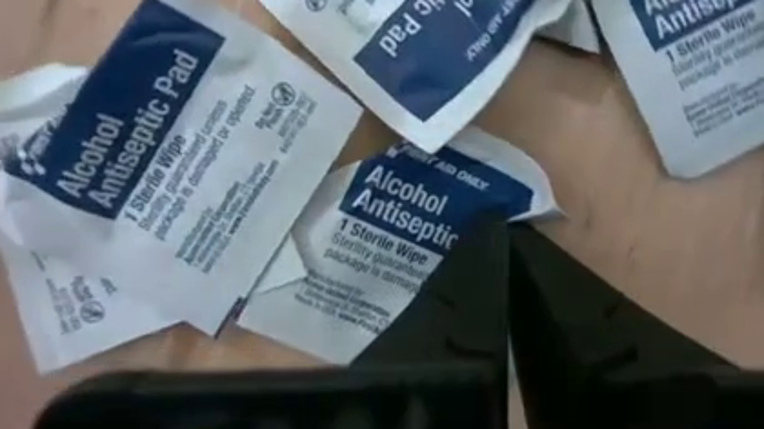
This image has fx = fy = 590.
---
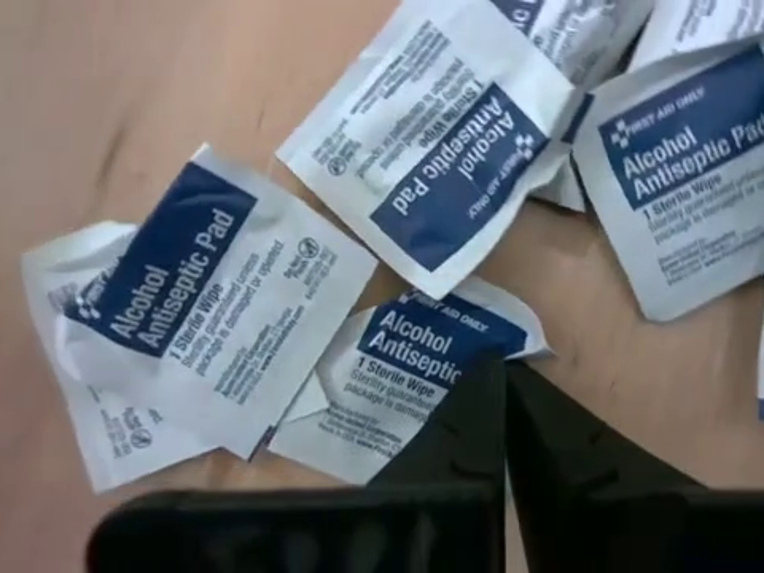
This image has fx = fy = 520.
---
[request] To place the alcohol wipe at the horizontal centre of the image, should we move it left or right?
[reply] right
